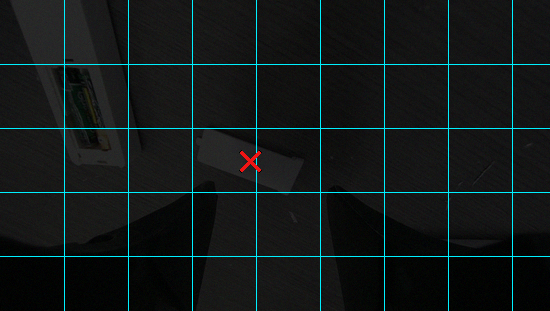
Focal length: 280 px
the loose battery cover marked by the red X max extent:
2.6 inches
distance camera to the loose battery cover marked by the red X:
6.7 inches
